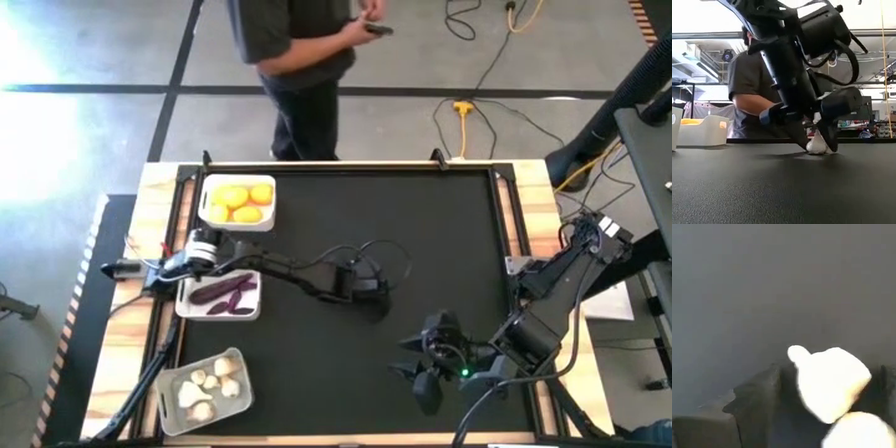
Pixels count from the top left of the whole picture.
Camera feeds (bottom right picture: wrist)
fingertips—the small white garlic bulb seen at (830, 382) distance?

0.6 inches

